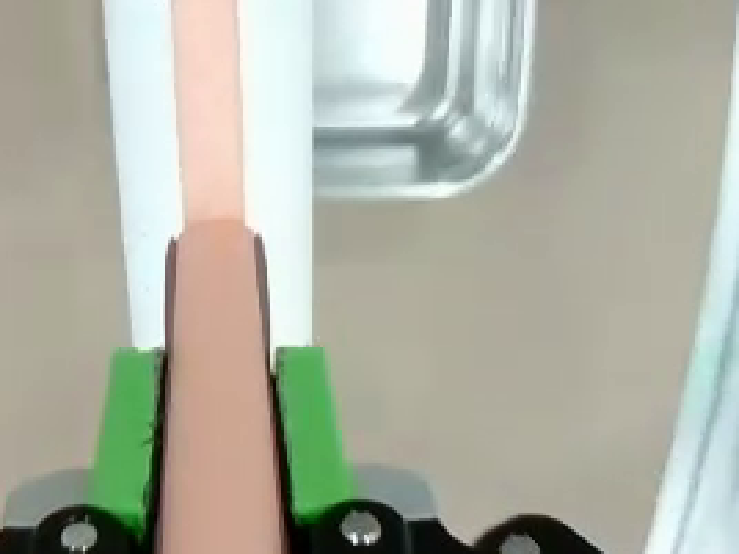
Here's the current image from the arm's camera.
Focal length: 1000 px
Prompt: how far away is the surface at (205,39) from the roller at pixel (210,130)
I need it in centimeters.
Response: 1.4 centimetres

Prompt: Find the real distance, not the image one, between the surface at (312,423) and the surface at (550,75).
(A) 49.0 centimetres
(B) 30.4 centimetres
Response: B

Prompt: How far back from the lens is the roller at pixel (210,130)?
(A) 27.8 centimetres
(B) 15.4 centimetres
Response: B

Prompt: Now determine: the surface at (337,249) or the surface at (227,169), which is farther from the camera?
(A) the surface at (227,169)
(B) the surface at (337,249)
Response: B

Prompt: Give the 3D distance separating the surface at (337,249) and the surface at (227,169).
(A) 11.4 centimetres
(B) 26.0 centimetres
(C) 17.2 centimetres
(D) 7.5 centimetres
Response: B

Prompt: In this picture, how far from the camera is the surface at (550,75)?
(A) 40.5 centimetres
(B) 60.1 centimetres
Response: A

Prompt: Determine whether the surface at (387,307) is located at a distance greater than 20 centimetres from the camera.
(A) No
(B) Yes
Response: B

